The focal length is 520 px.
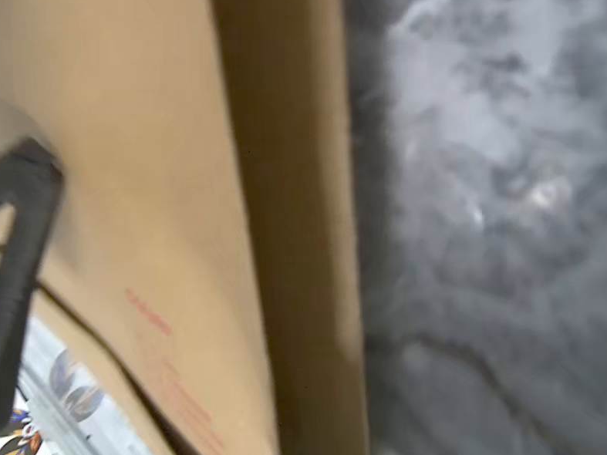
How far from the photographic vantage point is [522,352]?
0.203 ft

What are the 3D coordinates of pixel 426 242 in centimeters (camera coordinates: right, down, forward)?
(1.5, 0.2, 6.4)

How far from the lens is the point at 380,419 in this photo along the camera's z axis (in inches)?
3.52

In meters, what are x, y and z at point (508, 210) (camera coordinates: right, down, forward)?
(0.021, -0.002, 0.055)

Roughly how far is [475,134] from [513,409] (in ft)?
0.113

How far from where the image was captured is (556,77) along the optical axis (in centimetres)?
4.7

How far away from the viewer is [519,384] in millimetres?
65

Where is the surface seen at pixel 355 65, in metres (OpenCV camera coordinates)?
(0.006, -0.017, 0.058)

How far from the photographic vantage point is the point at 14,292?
150 millimetres

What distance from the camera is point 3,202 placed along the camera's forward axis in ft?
0.486

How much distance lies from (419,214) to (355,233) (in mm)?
12

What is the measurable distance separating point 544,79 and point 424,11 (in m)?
0.013

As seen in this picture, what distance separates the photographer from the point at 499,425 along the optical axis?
0.070m

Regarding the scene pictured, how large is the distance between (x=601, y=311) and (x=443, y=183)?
0.020 m

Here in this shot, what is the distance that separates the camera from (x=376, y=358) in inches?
3.27

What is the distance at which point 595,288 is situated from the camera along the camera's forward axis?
0.173 feet
